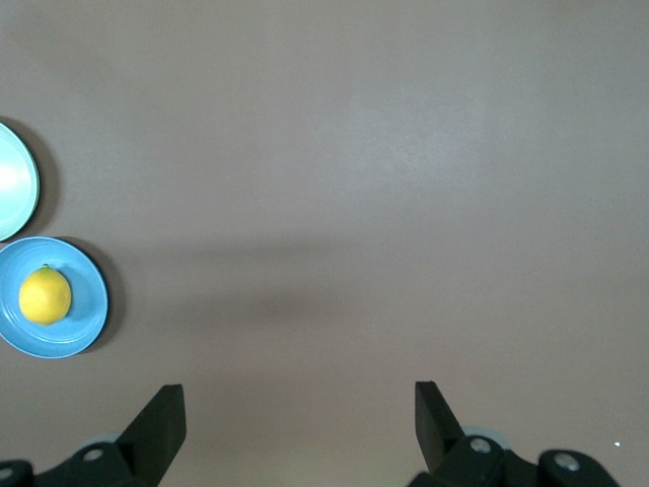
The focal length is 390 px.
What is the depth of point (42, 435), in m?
0.67
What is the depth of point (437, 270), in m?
0.61
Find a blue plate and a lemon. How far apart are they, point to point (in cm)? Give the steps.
Blue plate: at (64, 339), depth: about 63.0 cm
Lemon: at (46, 294), depth: about 57.5 cm
Difference in the image plane: about 8.0 cm
Depth difference = 63.0 - 57.5 = 5.5 cm
Straight-line distance = sqrt(difference in the image plane^2 + depth difference^2) = sqrt(8.0^2 + 5.5^2) = 9.7 cm
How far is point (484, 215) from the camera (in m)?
0.59
